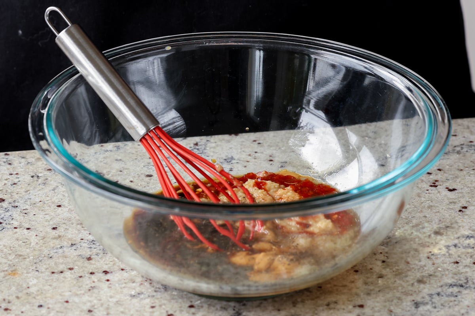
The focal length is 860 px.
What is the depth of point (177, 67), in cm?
63.9
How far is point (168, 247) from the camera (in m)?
0.50
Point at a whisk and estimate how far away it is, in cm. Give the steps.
Position in the image: (151, 133)
Opposite edges: (46, 10), (247, 247)
Apparent span = sqrt((247 - 46)**2 + (247 - 10)**2) = 311 px
Real span ~ 20.0 cm
Distance = focal length * real span / apparent span = 860 * 20.0 / 311 = 55.3 cm
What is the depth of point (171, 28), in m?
0.81
